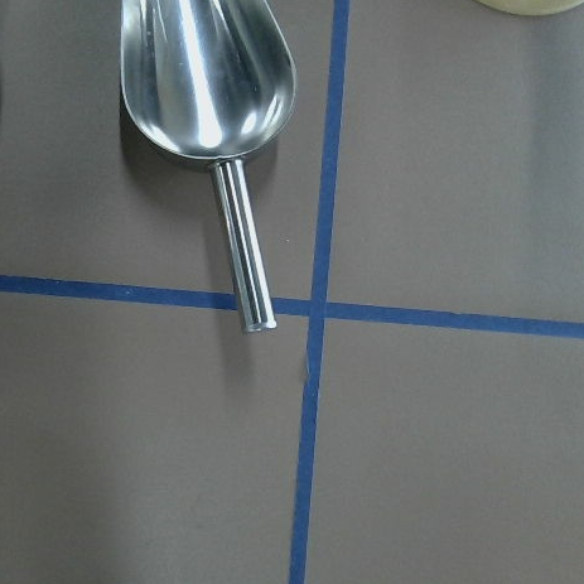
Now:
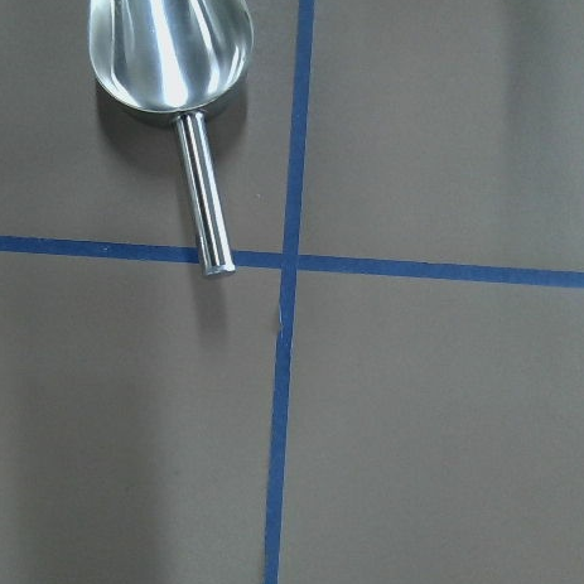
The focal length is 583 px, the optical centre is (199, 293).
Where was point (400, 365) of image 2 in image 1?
[425, 415]
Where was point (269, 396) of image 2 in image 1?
[295, 447]
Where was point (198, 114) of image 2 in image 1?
[238, 160]
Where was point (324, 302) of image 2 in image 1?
[352, 350]
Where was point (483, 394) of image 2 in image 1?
[503, 443]
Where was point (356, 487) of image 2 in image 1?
[379, 538]
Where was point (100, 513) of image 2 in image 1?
[119, 570]
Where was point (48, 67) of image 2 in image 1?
[68, 96]
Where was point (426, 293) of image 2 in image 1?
[451, 343]
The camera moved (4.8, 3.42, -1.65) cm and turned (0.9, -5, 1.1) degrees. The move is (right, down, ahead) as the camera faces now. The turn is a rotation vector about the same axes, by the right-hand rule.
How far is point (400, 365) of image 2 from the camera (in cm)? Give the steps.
Match in image 1: (425, 415)
Lens distortion: small
Without the rotation = (425, 415) rotated by (-0.9, 5, -1.1) degrees = (489, 425)
Parallax in x = 489 − 400 = 89 px
Pixels from centre = 489 − 199 = 290 px
Depth = (focal length × move right − pixels from centre × move ahead) / parallax = (583 × 4.8 − 290 × (-1.65)) / 89 = (2798.4 − (-478.5)) / 89 = 3276.9 / 89 = 36.8 cm
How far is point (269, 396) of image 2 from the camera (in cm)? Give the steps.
Match in image 1: (295, 447)
Lens distortion: small
Without the rotation = (295, 447) rotated by (-0.9, 5, -1.1) degrees = (352, 457)
Parallax in x = 352 − 269 = 83 px
Pixels from centre = 352 − 199 = 153 px
Depth = (focal length × move right − pixels from centre × move ahead) / parallax = (583 × 4.8 − 153 × (-1.65)) / 83 = (2798.4 − (-252.45)) / 83 = 3050.85 / 83 = 36.8 cm
